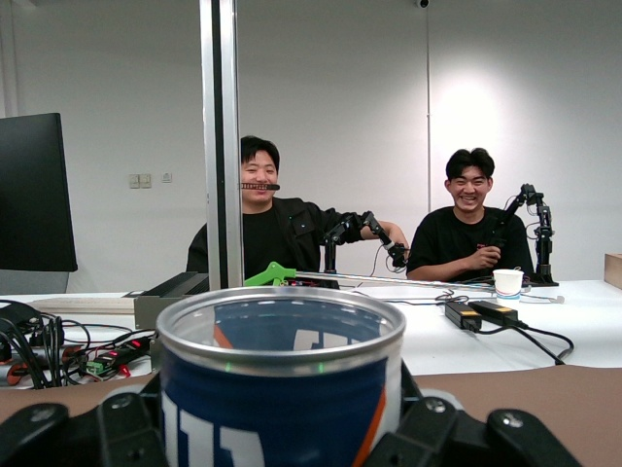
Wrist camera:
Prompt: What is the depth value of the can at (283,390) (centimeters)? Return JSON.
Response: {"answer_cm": 9}

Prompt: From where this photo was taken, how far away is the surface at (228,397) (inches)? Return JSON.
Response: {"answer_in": 4}

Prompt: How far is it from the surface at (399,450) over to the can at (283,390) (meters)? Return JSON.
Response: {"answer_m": 0.03}

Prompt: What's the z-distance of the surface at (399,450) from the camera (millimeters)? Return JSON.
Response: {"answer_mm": 86}

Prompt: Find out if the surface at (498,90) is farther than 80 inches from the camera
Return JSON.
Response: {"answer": true}

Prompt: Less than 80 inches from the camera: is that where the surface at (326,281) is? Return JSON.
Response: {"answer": true}

